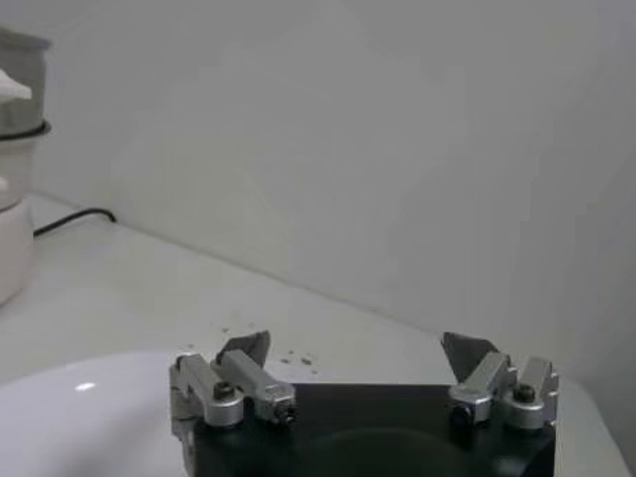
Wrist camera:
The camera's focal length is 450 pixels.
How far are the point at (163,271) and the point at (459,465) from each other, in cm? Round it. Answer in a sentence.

Going straight from the point at (163,271) to the point at (459,465) covers 46 cm.

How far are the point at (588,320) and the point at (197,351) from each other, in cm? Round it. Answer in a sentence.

Going straight from the point at (588,320) to the point at (197,351) covers 40 cm.

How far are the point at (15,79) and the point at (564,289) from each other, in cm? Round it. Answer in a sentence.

Going straight from the point at (15,79) to the point at (564,289) covers 53 cm.

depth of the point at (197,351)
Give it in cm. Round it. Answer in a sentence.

The estimated depth of the point at (197,351) from the camera is 40 cm.

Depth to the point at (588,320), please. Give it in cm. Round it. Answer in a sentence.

The point at (588,320) appears at a camera distance of 47 cm.

